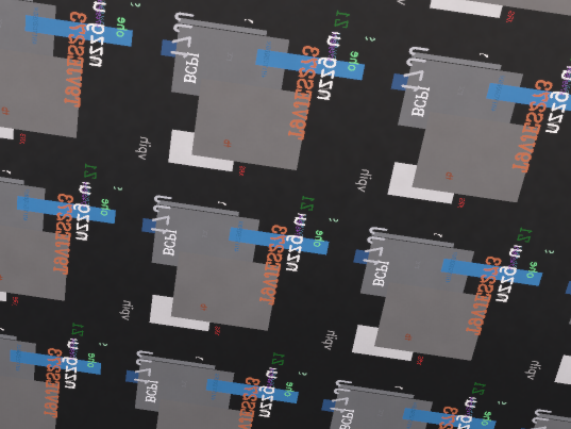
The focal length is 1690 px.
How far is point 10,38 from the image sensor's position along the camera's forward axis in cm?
43.4

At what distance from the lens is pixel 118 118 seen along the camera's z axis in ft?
1.47

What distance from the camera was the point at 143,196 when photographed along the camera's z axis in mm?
464

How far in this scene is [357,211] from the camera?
462mm

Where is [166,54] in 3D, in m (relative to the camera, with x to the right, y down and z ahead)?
(-0.031, -0.041, 0.434)

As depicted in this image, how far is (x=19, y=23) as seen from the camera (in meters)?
0.43

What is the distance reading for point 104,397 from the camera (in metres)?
0.51

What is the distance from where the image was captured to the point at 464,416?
0.51 metres

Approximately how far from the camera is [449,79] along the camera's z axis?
0.43 metres

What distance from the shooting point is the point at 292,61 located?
0.43 m

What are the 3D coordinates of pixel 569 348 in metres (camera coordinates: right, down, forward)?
(0.081, 0.038, 0.489)

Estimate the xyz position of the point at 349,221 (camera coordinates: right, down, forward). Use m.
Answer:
(0.017, 0.002, 0.465)
